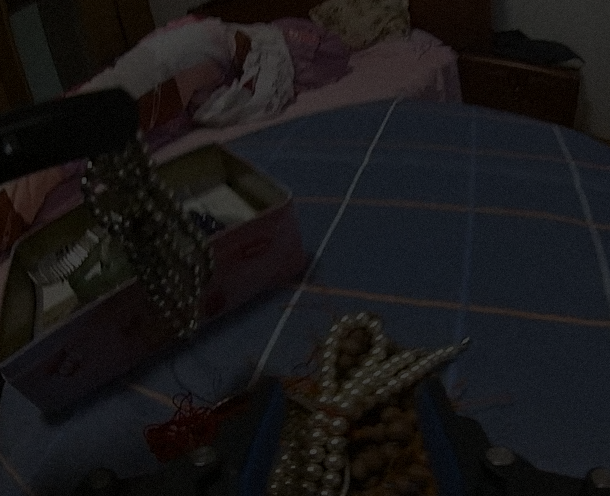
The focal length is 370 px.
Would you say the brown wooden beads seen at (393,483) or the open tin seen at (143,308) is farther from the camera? open tin
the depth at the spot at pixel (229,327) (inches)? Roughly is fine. 8
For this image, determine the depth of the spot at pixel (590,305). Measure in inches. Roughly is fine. 6
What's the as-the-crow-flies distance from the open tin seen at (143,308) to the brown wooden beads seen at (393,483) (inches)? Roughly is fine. 6
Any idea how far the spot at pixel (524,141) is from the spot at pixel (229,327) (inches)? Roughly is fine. 12
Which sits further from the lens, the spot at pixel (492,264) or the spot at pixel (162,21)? spot at pixel (162,21)
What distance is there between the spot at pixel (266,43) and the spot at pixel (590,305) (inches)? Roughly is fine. 46
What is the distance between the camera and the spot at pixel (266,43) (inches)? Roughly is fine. 41
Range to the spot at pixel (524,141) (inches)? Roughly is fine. 12
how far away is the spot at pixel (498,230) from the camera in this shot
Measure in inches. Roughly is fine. 8
